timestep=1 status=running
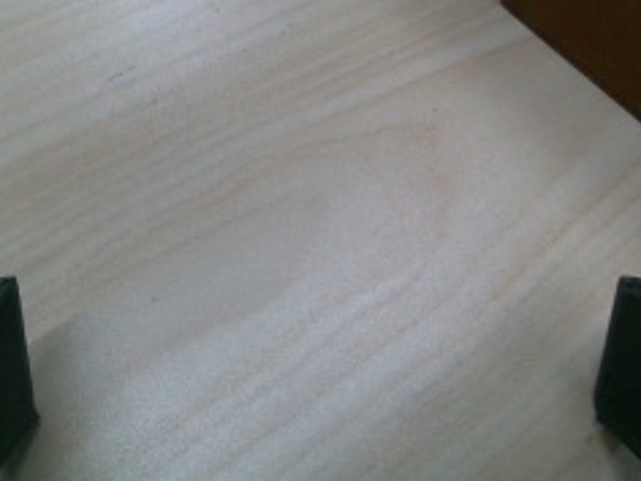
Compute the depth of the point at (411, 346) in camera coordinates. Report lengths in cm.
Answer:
10.5
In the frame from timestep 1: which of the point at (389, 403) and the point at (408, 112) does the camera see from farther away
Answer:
point at (408, 112)
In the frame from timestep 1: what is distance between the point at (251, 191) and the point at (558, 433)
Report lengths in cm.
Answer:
6.9
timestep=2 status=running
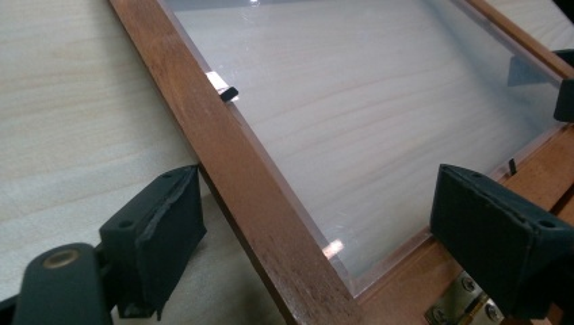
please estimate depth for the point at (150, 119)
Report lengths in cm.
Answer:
12.4
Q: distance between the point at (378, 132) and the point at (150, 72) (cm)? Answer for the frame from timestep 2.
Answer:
12.4
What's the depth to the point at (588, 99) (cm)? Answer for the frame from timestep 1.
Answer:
13.5
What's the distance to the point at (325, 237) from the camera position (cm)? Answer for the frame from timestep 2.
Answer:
13.0
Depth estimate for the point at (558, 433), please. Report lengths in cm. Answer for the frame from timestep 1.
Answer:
10.1
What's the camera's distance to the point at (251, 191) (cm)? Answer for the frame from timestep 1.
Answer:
11.7
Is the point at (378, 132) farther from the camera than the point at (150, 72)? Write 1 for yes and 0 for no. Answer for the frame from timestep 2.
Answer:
1
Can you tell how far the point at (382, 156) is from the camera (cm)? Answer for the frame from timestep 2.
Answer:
16.5
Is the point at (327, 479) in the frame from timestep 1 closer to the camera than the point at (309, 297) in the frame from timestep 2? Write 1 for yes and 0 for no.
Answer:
0
